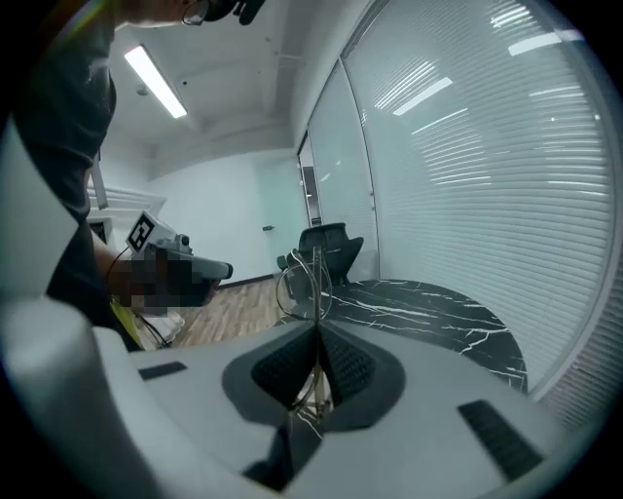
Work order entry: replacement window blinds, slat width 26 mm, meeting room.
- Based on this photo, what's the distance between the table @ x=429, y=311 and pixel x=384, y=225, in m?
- About 0.57 m
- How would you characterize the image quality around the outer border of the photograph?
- The outer border darkens to black at the corners, consistent with a wide-angle fisheye lens.
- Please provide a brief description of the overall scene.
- The photograph shows an indoor room with glass partitions, blinds and a wood-patterned floor, viewed from behind a gripper. A person in dark clothing stands on the left holding a device, and a dark chair stands beside a black table with white veining.
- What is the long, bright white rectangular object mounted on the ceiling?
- It is a ceiling light fixture.
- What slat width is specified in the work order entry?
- 26 mm
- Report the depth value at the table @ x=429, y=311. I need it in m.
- About 0.41 m
